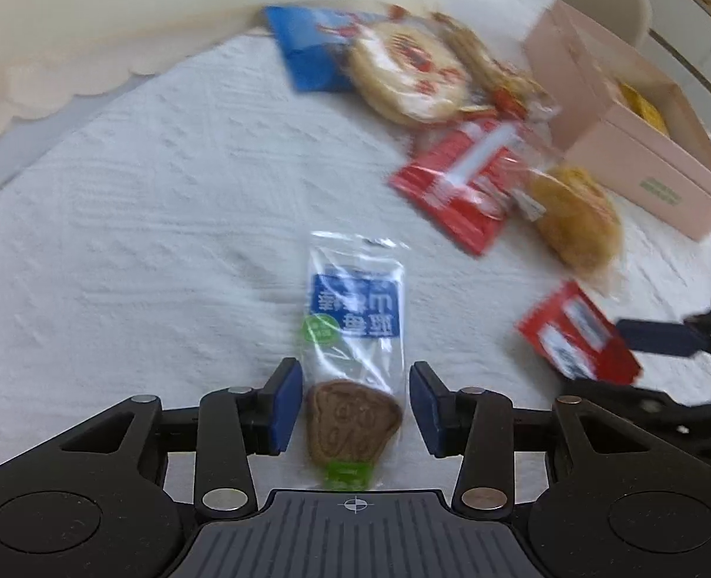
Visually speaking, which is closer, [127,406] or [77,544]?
[77,544]

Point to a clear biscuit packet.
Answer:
(356,348)

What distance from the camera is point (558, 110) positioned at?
302 mm

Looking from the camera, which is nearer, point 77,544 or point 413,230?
point 77,544

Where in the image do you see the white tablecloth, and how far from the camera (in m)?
[118,260], 0.166 m

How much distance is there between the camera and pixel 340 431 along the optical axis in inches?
5.59

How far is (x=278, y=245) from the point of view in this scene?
19.3 cm

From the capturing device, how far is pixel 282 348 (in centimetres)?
17.2

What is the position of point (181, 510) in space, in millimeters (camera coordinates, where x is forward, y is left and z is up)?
(59, 27, -35)

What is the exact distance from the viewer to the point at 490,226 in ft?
0.759

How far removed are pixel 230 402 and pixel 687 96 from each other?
4.988ft

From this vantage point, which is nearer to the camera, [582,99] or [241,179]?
[241,179]

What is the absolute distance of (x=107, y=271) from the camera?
0.162 m

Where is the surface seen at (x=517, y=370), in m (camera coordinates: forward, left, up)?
(0.201, -0.079, -0.040)

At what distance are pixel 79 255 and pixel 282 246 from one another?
0.301 ft

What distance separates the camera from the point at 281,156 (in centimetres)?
21.7

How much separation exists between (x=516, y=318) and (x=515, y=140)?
0.441ft

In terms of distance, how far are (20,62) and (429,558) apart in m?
0.306

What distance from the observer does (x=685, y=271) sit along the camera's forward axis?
0.299 metres
